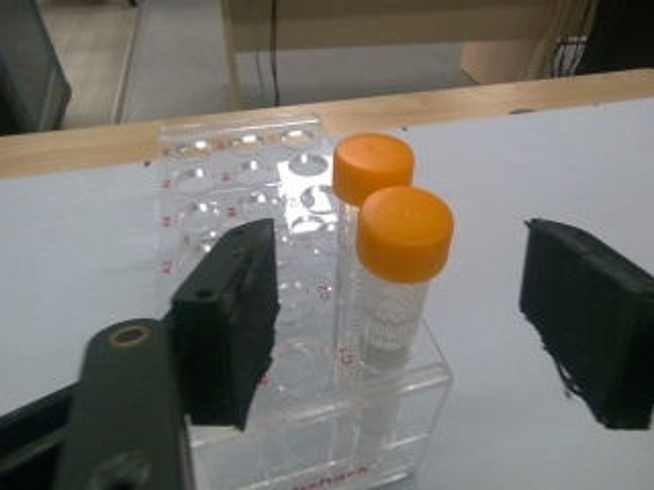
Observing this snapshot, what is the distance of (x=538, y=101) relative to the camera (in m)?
0.456

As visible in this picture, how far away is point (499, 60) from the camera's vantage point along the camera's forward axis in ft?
5.969

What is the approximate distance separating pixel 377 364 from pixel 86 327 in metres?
0.162

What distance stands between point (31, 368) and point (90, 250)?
76 mm

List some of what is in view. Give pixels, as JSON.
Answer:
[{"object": "clear plastic rack", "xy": [229, 172]}]

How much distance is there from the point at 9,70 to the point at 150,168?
4.049ft

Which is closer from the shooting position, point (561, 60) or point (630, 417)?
point (630, 417)

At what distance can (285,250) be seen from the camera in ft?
0.528

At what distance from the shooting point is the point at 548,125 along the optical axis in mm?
376

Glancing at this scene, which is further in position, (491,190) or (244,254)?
(491,190)

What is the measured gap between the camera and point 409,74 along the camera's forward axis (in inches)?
84.83

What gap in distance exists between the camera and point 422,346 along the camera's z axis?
0.430 ft

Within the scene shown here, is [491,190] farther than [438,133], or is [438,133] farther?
[438,133]

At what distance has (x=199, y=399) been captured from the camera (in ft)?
0.249

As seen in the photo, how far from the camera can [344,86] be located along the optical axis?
203.7cm

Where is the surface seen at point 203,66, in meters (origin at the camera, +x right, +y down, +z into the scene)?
(-0.600, -0.875, 2.207)

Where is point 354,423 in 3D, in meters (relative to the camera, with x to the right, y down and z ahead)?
(0.008, 0.052, 0.129)

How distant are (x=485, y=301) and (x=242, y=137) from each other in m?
0.149
